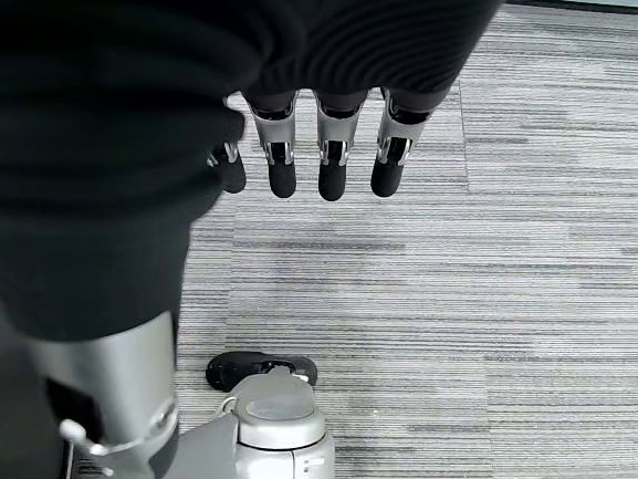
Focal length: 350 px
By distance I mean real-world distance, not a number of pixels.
Operator: Distance of the spot at 588,220 relative to the spot at 161,444? Reply in plain English.
Robot: The distance separating the spot at 161,444 and the spot at 588,220 is roughly 80.4 cm.
Operator: Can you tell me whether the spot at 100,350 or the spot at 161,444 is closer to the camera? Reply in plain English.
Robot: Looking at the spot at 100,350 and the spot at 161,444, what sits nearer the lens is the spot at 100,350.
Operator: Report the point-to-point distance between the spot at 412,447 and the spot at 138,403. Reply in plain English.
Robot: Going straight from the spot at 412,447 to the spot at 138,403 covers 60.4 cm.
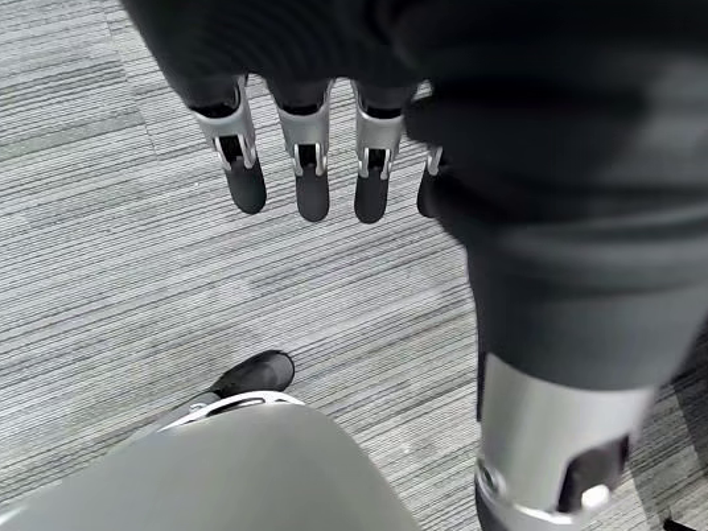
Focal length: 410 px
Operator: Distance of the spot at 159,366 relative to the spot at 218,482? Reply in plain English.
Robot: The distance separating the spot at 218,482 and the spot at 159,366 is roughly 44.5 cm.
Operator: Report the point-to-point distance between the spot at 159,168 and the spot at 624,461. Reply in plain English.
Robot: Going straight from the spot at 159,168 to the spot at 624,461 covers 65.1 cm.
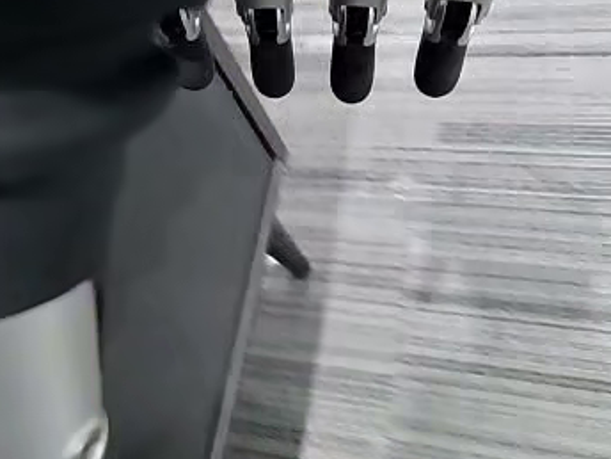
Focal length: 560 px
Operator: Distance of the spot at 338,296 relative to the spot at 265,349? Reply in plain English.
Robot: The distance separating the spot at 265,349 and the spot at 338,296 is roughly 10.2 cm.
Operator: Report the point-to-point distance between the spot at 409,105 and the spot at 546,342. Reply in plain English.
Robot: Going straight from the spot at 409,105 to the spot at 546,342 covers 32.1 cm.
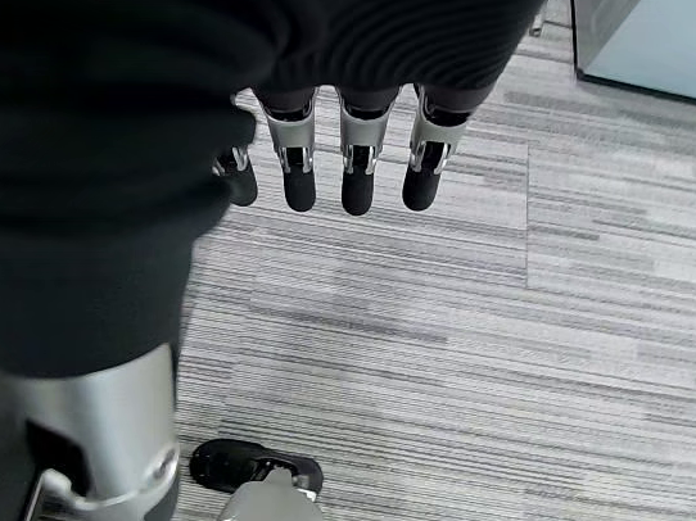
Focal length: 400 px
Operator: Distance of the spot at 343,371 relative to the spot at 87,222? Reply in plain English.
Robot: The distance separating the spot at 87,222 and the spot at 343,371 is roughly 58.8 cm.
Operator: Report the point-to-point distance between the spot at 619,127 and the spot at 220,415. Reply in plain English.
Robot: Going straight from the spot at 619,127 to the spot at 220,415 covers 88.3 cm.
